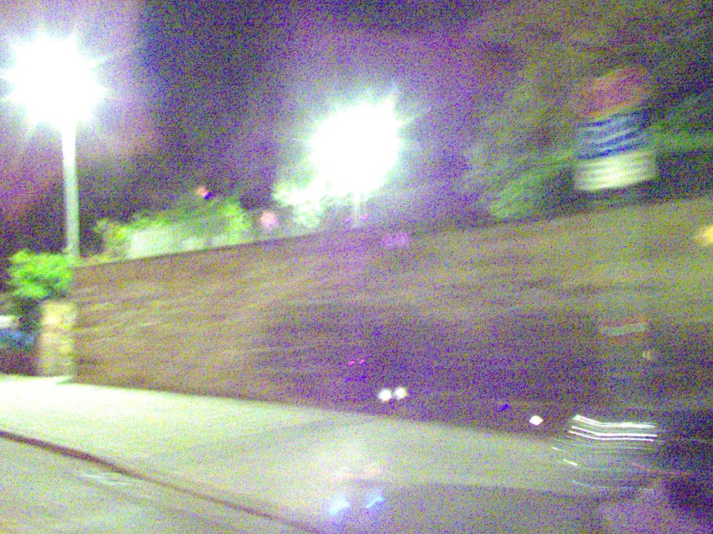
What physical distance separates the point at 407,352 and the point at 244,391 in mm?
3145

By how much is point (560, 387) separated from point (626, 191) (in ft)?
9.29

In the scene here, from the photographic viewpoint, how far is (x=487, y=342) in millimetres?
7907

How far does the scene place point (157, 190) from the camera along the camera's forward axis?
28571 mm

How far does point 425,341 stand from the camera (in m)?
8.36

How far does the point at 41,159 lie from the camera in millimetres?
25564

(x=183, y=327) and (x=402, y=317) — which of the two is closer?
(x=402, y=317)

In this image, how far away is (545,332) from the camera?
24.5 feet

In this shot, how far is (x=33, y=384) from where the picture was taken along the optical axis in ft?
39.7

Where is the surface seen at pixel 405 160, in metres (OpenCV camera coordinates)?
(1.63, -3.39, 21.66)

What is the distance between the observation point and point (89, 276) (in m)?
12.6

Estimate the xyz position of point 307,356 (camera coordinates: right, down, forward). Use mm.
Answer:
(-730, 1296, 9532)

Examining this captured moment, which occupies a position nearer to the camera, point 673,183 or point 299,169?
point 673,183

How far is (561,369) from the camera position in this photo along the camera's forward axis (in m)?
7.32

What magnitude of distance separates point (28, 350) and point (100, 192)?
483 inches

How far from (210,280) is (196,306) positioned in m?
0.52

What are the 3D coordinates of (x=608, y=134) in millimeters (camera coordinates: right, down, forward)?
(2641, -1340, 6903)

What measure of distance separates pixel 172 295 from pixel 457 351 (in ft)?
18.1

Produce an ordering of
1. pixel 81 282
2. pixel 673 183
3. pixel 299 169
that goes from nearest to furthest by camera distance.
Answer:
pixel 673 183 < pixel 81 282 < pixel 299 169

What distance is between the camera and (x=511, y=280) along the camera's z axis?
786 centimetres

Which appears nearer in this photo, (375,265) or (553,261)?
(553,261)

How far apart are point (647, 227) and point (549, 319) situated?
1421 mm

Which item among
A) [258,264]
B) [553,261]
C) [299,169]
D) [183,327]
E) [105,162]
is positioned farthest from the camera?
[105,162]
